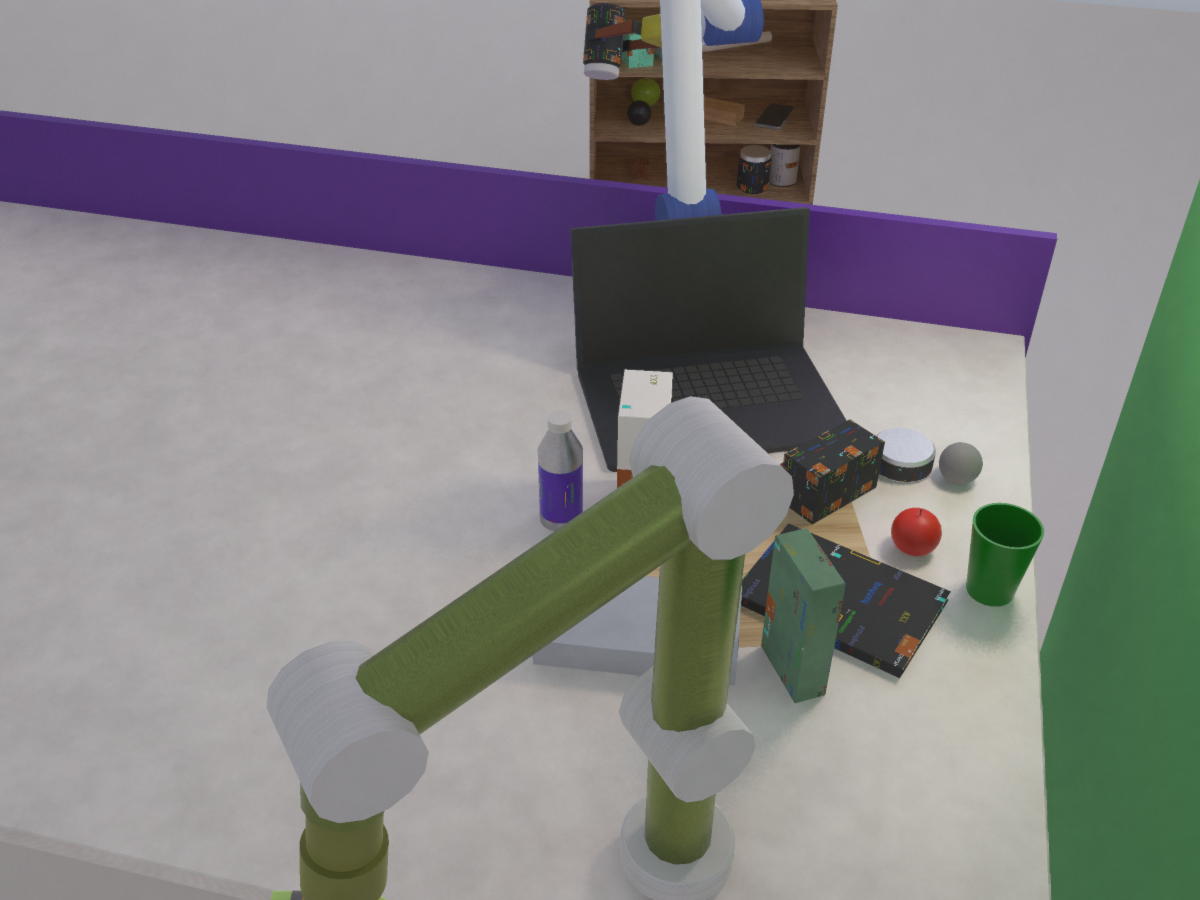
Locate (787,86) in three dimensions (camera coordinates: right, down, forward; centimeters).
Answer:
(48.5, -94.0, 316.3)

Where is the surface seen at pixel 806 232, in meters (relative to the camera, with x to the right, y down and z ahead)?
(0.305, -0.321, 1.806)

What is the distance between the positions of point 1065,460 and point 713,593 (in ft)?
6.991

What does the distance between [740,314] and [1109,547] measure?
69.7 cm

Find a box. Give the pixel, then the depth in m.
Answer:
[802,614], 1.280 m

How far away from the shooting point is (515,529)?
5.159 feet

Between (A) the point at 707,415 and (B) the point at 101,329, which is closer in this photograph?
(A) the point at 707,415

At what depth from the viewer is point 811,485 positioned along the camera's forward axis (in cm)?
155.1

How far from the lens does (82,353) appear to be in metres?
1.881

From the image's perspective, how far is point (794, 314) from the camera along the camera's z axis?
186.2cm

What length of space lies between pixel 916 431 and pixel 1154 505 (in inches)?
13.97

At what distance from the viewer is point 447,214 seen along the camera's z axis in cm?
205.6

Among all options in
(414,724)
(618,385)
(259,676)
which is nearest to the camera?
(414,724)

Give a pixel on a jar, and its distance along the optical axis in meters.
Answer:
(604, 49), 2.136 meters

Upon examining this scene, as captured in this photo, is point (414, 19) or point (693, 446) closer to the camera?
point (693, 446)

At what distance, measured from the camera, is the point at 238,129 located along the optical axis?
166.11 inches

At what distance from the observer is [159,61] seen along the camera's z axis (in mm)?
4704

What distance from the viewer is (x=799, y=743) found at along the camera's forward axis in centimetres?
130.9

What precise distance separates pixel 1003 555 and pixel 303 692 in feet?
2.884
